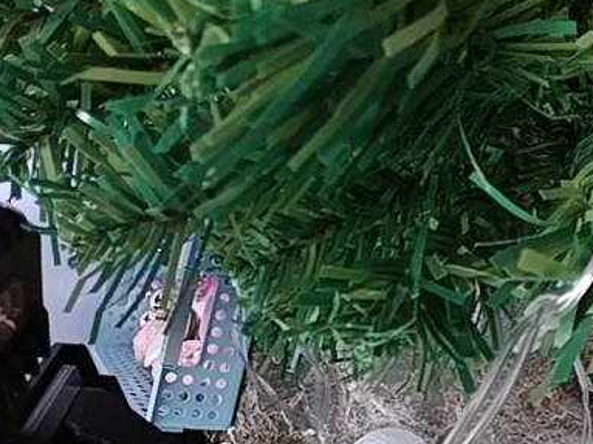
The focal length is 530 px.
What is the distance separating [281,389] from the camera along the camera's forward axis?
399mm

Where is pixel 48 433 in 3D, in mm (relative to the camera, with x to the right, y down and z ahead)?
(-79, 65, 145)

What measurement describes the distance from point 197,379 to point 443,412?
0.228 meters

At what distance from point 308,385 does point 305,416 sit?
2.3cm

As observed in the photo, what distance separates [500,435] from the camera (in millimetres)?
229

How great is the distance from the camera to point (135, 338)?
0.603m

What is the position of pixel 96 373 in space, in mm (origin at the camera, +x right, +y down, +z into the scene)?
(-77, 57, 188)

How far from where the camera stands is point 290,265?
0.112 m

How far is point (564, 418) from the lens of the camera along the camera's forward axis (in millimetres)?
204

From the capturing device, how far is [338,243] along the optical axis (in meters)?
0.108

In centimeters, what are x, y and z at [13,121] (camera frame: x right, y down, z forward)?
(-4.9, -1.8, 8.2)

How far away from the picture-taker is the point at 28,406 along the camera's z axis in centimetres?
15.0

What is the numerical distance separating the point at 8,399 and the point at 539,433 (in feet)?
0.709

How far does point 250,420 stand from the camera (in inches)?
16.82

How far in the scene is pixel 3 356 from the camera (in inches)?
4.87
